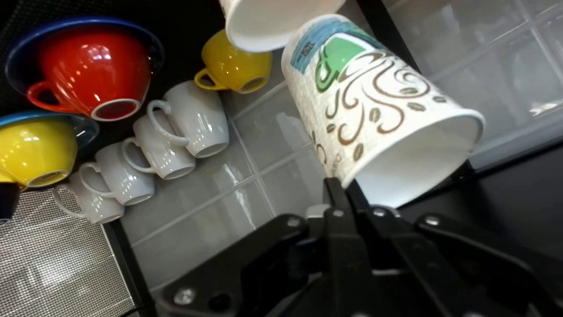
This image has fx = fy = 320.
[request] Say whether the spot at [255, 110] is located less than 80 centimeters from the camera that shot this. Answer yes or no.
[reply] yes
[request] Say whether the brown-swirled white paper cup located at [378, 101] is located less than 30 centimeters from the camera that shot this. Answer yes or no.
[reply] yes
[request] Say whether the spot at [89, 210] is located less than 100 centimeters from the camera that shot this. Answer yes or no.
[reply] yes
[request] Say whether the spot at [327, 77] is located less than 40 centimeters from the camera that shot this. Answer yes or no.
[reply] yes
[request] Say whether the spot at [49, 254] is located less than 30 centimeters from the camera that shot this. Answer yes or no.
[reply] no
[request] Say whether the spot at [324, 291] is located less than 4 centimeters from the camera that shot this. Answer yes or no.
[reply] no
